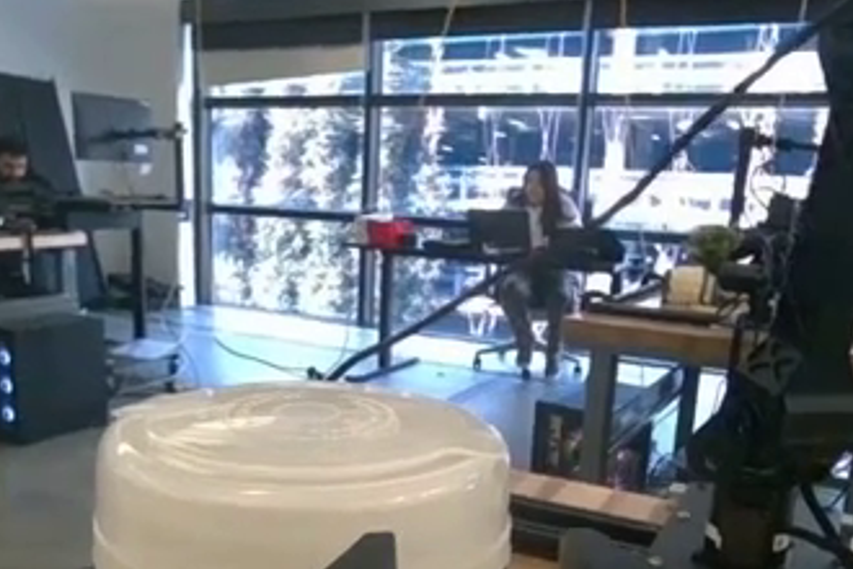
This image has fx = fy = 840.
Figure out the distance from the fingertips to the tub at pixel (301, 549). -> around 7.1 cm
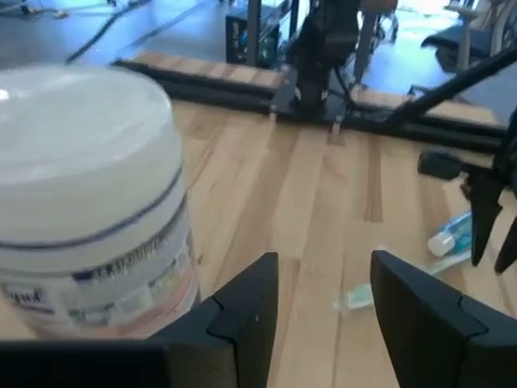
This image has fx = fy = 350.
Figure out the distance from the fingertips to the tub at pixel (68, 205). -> around 10.0 cm
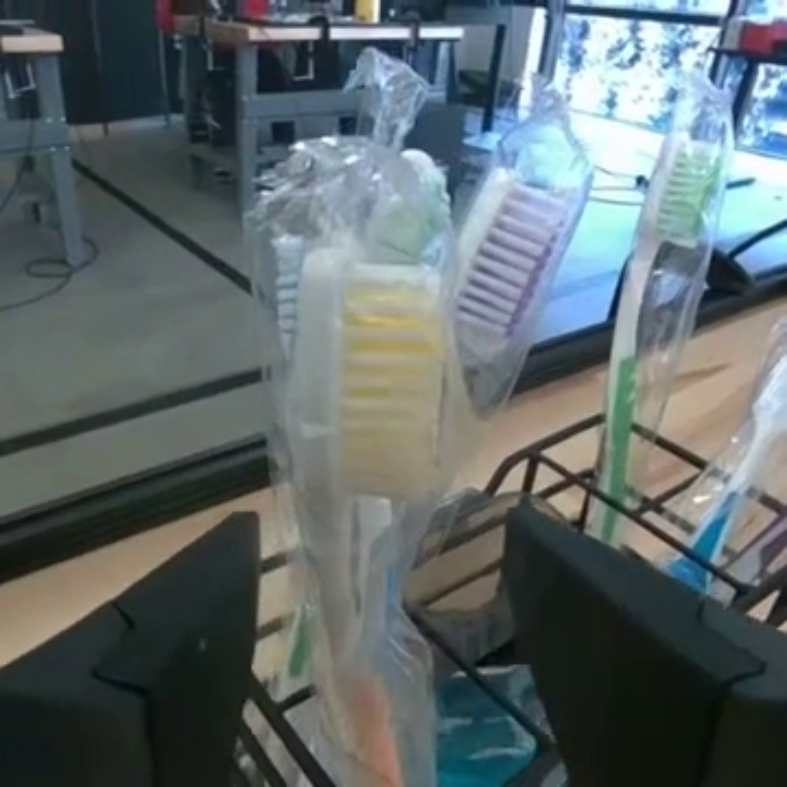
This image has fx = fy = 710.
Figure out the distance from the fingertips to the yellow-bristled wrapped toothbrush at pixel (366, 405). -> around 1.9 cm
